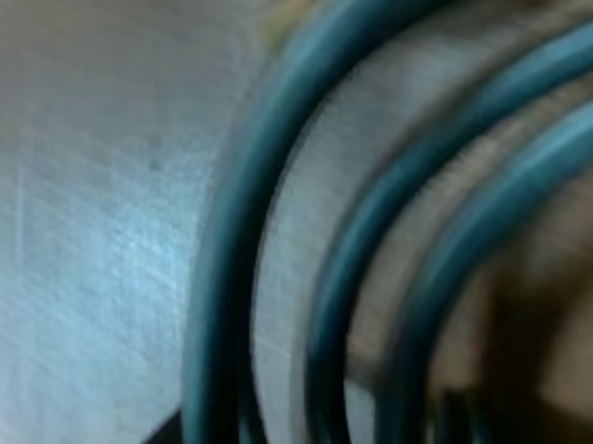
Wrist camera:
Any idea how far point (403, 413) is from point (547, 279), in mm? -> 28 millimetres
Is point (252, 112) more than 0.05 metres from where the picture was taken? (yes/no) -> yes
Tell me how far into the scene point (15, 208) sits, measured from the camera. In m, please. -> 0.143 metres
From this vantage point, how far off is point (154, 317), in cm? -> 12.7 centimetres
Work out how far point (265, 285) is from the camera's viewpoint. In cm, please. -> 11.3 centimetres
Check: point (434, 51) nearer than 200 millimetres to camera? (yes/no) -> yes
